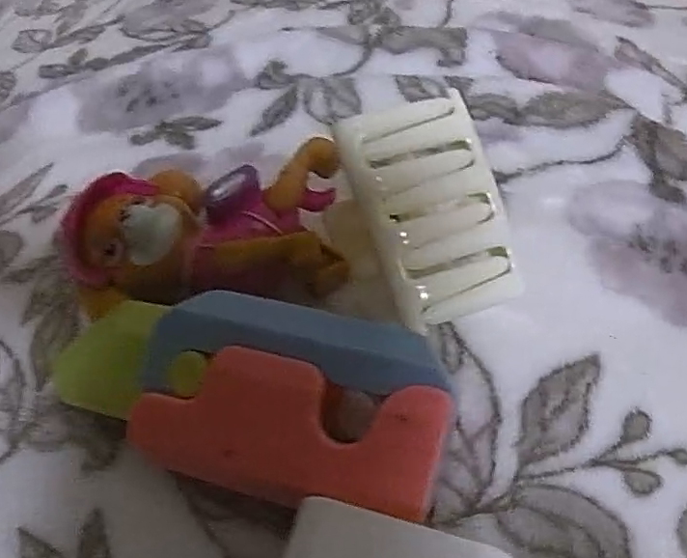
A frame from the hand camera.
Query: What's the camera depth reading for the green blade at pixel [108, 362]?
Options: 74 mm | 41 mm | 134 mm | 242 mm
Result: 134 mm
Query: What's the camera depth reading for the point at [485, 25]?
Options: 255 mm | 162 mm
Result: 255 mm
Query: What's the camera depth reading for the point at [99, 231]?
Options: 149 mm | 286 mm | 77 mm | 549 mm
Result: 149 mm
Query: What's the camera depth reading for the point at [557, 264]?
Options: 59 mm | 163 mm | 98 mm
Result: 163 mm
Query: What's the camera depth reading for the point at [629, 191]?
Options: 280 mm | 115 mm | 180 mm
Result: 180 mm
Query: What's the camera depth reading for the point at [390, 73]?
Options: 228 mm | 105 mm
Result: 228 mm
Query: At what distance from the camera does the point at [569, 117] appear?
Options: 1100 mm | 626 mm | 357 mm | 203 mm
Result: 203 mm
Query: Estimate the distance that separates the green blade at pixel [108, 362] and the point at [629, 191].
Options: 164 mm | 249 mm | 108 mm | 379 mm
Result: 164 mm
